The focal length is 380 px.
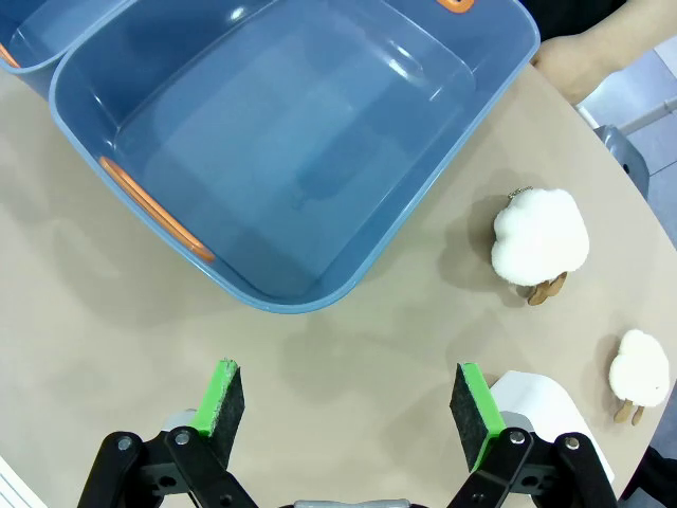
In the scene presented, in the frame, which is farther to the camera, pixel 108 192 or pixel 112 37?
pixel 108 192

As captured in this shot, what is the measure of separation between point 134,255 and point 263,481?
0.592 ft

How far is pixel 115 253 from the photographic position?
236 millimetres

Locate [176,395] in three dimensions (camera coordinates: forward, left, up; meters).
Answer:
(0.232, 0.110, -0.090)

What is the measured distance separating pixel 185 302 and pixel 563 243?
0.857 ft

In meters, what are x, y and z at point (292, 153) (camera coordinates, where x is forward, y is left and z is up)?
(0.258, 0.033, 0.075)

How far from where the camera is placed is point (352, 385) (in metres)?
0.252

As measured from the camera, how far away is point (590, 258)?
11.67 inches

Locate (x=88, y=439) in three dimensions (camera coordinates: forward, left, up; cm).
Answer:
(21.6, 18.4, -13.0)

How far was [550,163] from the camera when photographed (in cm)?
30.0

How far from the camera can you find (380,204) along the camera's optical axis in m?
0.263

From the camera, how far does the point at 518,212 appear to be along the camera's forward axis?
0.242m

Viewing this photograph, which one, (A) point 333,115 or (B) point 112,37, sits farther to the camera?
(A) point 333,115

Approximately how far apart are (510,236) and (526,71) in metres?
0.194

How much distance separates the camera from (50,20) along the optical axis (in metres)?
0.240

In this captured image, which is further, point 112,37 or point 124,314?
point 124,314

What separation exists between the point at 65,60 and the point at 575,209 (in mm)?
355

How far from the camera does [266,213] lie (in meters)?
0.250

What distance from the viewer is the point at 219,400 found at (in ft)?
0.392

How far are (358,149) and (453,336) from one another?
0.496ft

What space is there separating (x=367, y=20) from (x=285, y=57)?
0.082m
